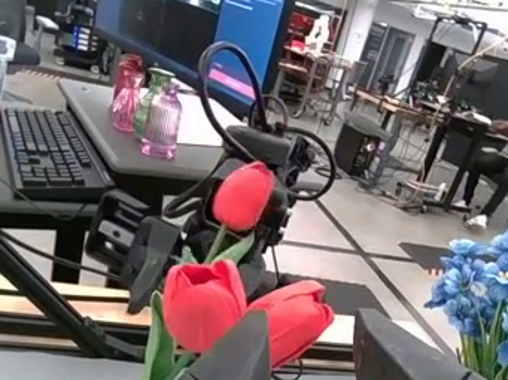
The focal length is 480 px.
Query: To pick up the bud at pixel (243, 195), how wide is it across, in millimeters?
Result: 34 mm
Query: Okay, and how long is the bud at pixel (243, 195), in millimeters?
Result: 49 mm
Query: What is the depth value of the bud at pixel (243, 195), in millimeters?
Result: 323 mm
